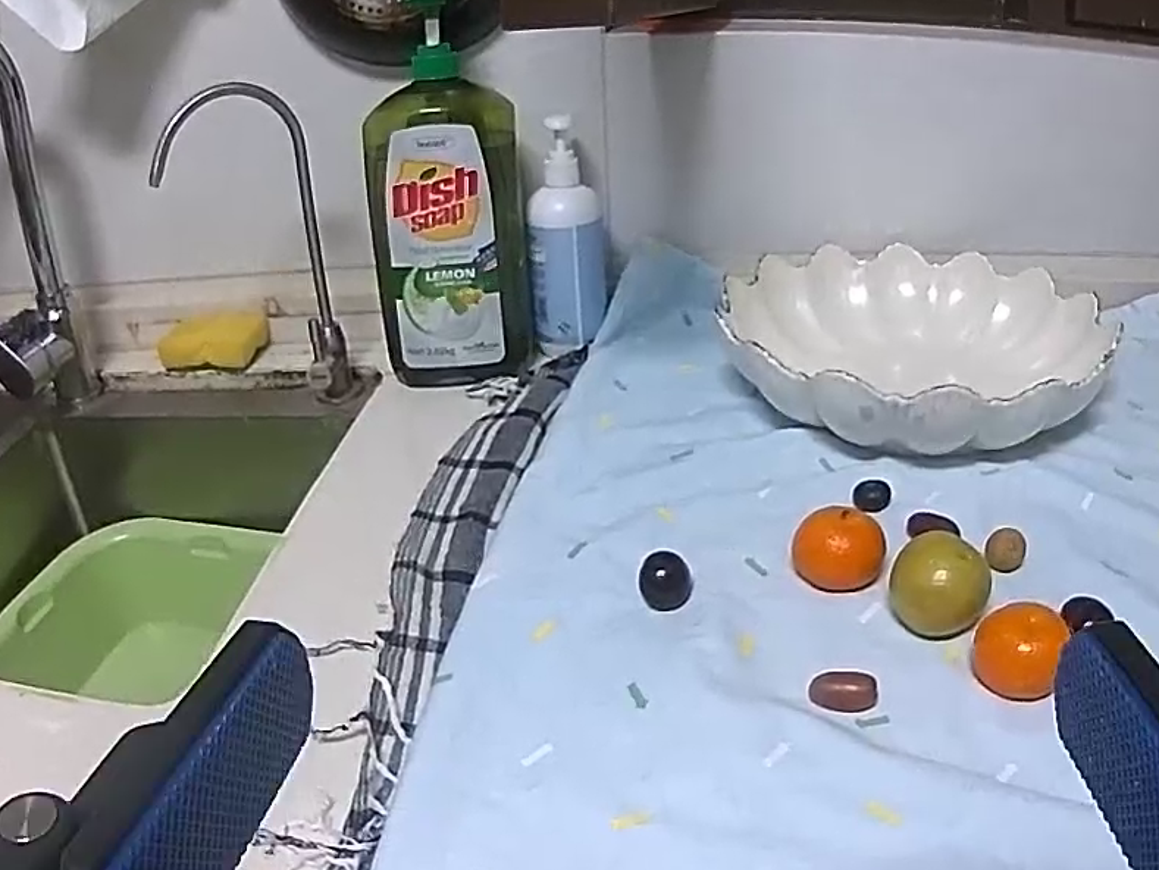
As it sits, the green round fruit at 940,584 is 39 mm tall.
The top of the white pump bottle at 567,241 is 164 mm above the work surface.
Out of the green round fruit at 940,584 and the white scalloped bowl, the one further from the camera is the white scalloped bowl.
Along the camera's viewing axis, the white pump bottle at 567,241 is 666 mm out.
